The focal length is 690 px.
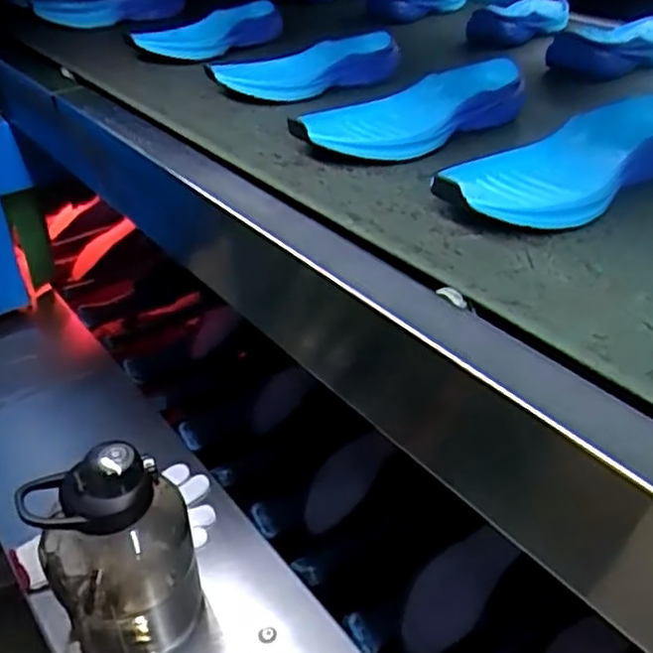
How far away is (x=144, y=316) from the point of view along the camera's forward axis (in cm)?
125.3

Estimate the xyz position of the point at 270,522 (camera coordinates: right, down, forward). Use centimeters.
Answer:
(-7.0, 24.6, 86.5)

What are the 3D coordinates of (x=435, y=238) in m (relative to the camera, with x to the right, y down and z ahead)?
(0.079, -0.064, 0.504)

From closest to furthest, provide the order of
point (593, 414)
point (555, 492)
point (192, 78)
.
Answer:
point (593, 414) < point (555, 492) < point (192, 78)

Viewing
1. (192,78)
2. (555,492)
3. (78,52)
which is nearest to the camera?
(555,492)

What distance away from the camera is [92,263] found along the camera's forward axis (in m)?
1.33

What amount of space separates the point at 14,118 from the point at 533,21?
2.397ft

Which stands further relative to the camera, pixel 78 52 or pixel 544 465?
pixel 78 52

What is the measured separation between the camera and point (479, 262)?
0.48 metres

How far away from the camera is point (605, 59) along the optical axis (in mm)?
825

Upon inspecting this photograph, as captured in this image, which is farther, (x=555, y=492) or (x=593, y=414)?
(x=555, y=492)

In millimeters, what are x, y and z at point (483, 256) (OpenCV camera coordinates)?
(110, -49, 484)

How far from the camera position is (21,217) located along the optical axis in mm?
1091

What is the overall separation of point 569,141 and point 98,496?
1.649ft

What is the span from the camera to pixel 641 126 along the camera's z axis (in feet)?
1.94

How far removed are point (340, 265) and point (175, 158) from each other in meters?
0.23

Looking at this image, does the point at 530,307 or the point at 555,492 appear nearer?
the point at 530,307

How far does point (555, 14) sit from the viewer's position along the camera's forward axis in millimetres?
1043

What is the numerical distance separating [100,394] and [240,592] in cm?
39.7

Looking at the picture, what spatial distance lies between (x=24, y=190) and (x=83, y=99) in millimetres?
328

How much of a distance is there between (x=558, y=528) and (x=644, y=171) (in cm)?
38.2

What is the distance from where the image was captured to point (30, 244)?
1141 millimetres

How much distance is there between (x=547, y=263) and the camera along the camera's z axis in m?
0.48
